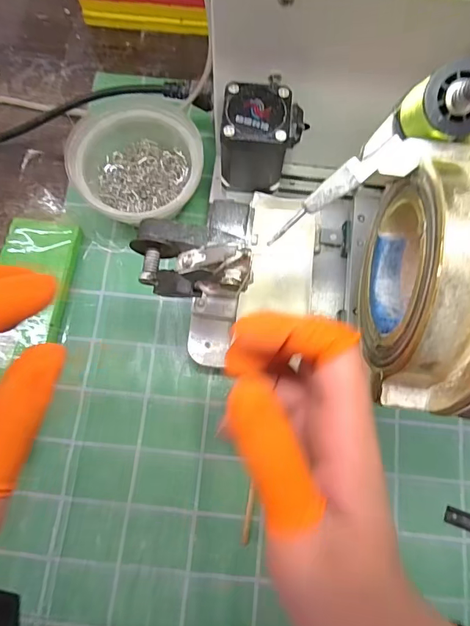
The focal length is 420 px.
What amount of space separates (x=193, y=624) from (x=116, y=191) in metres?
0.312

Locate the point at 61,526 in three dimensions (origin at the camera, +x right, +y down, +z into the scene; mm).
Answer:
(-120, 148, 291)

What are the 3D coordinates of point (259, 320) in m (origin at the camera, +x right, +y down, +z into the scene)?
(0.011, 0.003, 0.179)

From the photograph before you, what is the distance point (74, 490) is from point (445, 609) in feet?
0.873

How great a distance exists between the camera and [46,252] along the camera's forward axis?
1.073ft

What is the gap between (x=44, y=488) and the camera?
0.966 ft

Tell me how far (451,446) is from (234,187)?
24.8cm

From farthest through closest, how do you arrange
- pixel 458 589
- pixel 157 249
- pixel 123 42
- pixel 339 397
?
1. pixel 123 42
2. pixel 458 589
3. pixel 157 249
4. pixel 339 397

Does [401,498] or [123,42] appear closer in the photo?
[401,498]

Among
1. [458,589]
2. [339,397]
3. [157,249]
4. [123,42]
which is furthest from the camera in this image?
[123,42]

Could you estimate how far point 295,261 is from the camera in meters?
0.314

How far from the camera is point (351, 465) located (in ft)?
0.528

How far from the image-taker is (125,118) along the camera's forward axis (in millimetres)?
321

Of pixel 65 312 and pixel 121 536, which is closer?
pixel 121 536

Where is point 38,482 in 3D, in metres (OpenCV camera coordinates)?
(-0.139, 0.120, 0.296)

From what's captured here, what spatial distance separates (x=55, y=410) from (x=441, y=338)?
0.864 ft

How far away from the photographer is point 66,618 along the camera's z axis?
0.907 feet

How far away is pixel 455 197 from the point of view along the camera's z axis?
147 mm

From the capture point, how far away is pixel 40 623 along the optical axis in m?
0.275

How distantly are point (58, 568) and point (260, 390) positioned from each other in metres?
0.233

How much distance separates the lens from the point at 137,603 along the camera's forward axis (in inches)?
11.09

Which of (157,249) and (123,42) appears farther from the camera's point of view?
(123,42)

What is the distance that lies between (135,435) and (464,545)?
0.245 meters
